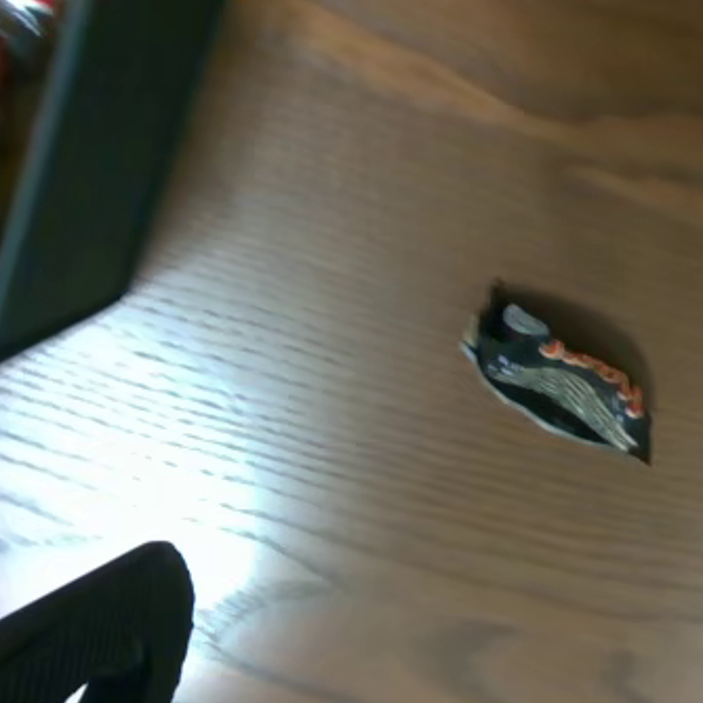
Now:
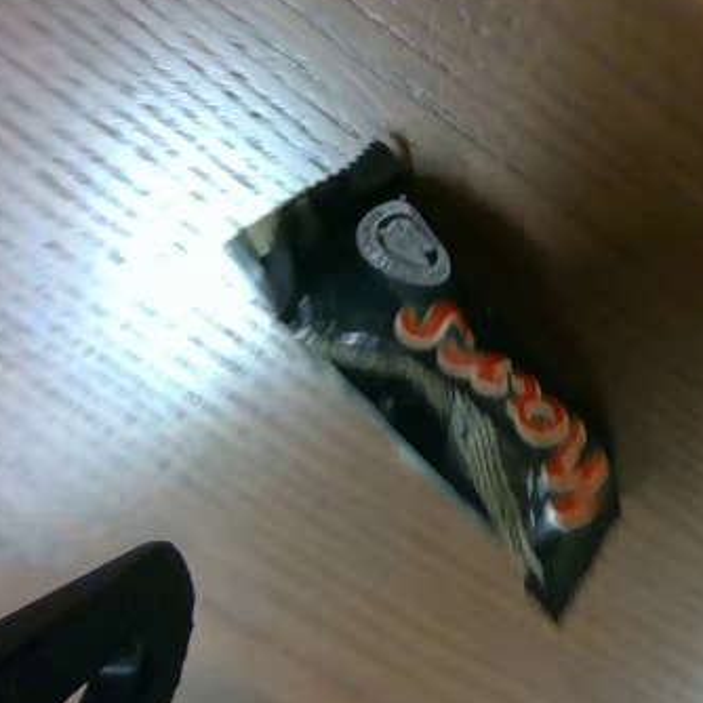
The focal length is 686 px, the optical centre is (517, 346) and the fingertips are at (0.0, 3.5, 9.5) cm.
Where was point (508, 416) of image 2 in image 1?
[597, 374]
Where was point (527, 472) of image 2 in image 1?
[611, 397]
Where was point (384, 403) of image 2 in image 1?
[527, 401]
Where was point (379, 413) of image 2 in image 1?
[526, 408]
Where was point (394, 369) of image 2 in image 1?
[540, 375]
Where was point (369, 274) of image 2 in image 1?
[520, 336]
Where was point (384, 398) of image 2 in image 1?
[533, 395]
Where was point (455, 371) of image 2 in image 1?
[571, 362]
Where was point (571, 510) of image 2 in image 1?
[634, 409]
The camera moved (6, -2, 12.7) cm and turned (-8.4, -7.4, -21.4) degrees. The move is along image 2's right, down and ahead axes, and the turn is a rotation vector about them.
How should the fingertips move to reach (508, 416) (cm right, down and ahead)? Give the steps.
Match in image 1: (597, 374)
Lens distortion: small
Without the rotation = (597, 374) rotated by (8.4, 7.4, 21.4) degrees = (690, 320)
Shift in x = 690 - 508 = 182 px
Pixels from centre = 690 - 517 = 173 px
Depth = (focal length * move right - pixels from centre * move ahead) / shift = (686 * 6 - 173 * 12.7) / 182 = (4116 - 2197.1) / 182 = 1918.9 / 182 = 10.5 cm
Right of the camera = (x - centre x) * depth / focal length = (508 - 517) * 10.5 / 686 = -0.1 cm
Down from the camera = (y - centre y) * depth / focal length = (416 - 346) * 10.5 / 686 = 1.1 cm
From the fingertips = (right, down, depth) - fingertips = (-0.1, 1.1, 10.5) - (0.0, 3.5, 9.5) = (-0.1, -2.4, 1.0) cm
Would the fingertips close on that exact spot? no
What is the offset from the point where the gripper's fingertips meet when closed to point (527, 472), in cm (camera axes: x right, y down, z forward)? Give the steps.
Match in image 1: (611, 397)
Lens distortion: small
Without the rotation = (611, 397) rotated by (8.4, 7.4, 21.4) degrees = (694, 347)
Shift in x = 694 - 527 = 167 px
Pixels from centre = 694 - 517 = 177 px
Depth = (focal length * move right - pixels from centre * move ahead) / shift = (686 * 6 - 177 * 12.7) / 167 = (4116 - 2247.9) / 167 = 1868.1 / 167 = 11.2 cm
Right of the camera = (x - centre x) * depth / focal length = (527 - 517) * 11.2 / 686 = 0.2 cm
Down from the camera = (y - centre y) * depth / focal length = (472 - 346) * 11.2 / 686 = 2.1 cm
From the fingertips = (right, down, depth) - fingertips = (0.2, 2.1, 11.2) - (0.0, 3.5, 9.5) = (0.2, -1.4, 1.7) cm
Would the fingertips close on that exact spot? no
